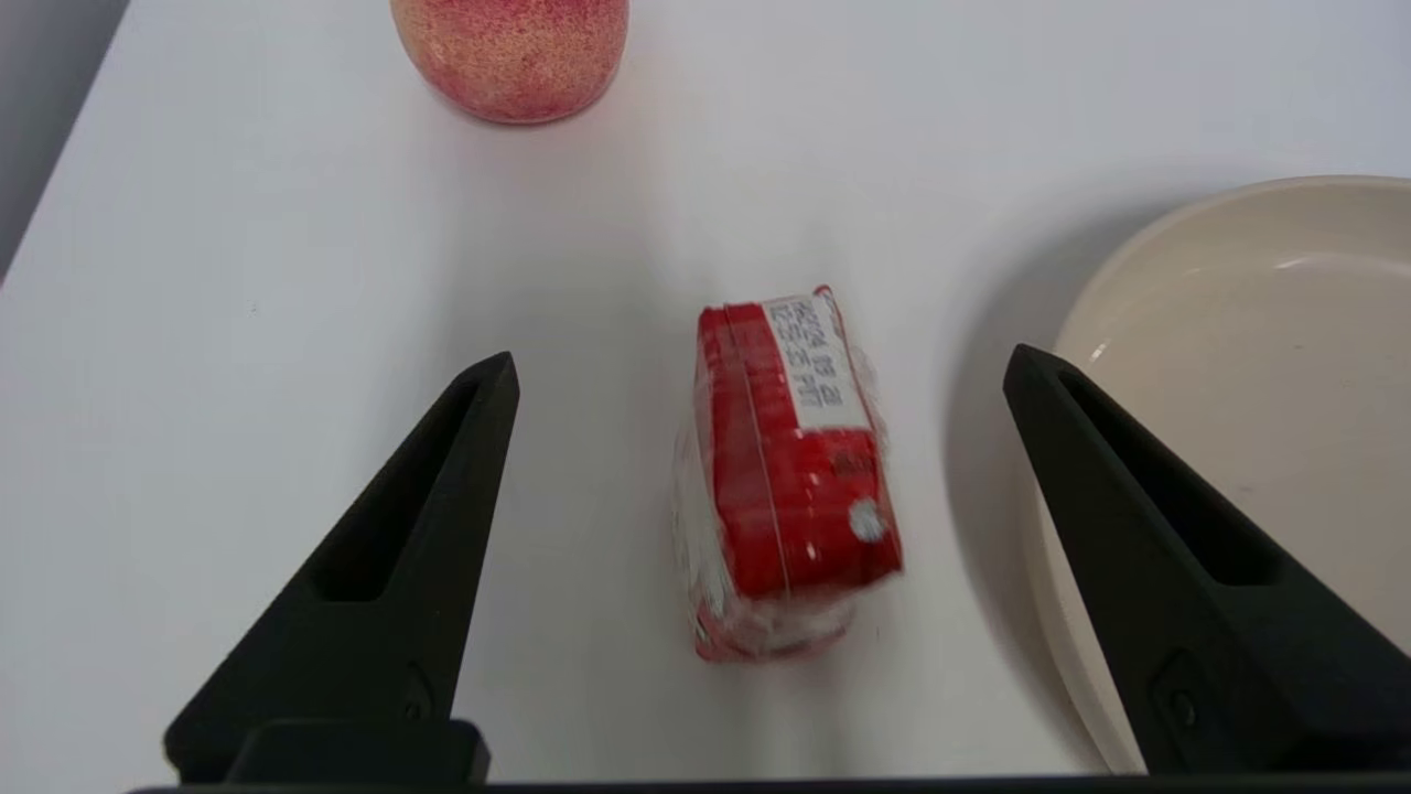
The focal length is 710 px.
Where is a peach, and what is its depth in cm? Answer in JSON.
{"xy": [516, 56], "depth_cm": 21.5}
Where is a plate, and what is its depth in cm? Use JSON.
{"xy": [1237, 329], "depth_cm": 21.1}
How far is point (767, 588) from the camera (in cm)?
10.2
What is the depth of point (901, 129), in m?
0.258
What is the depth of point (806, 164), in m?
0.249
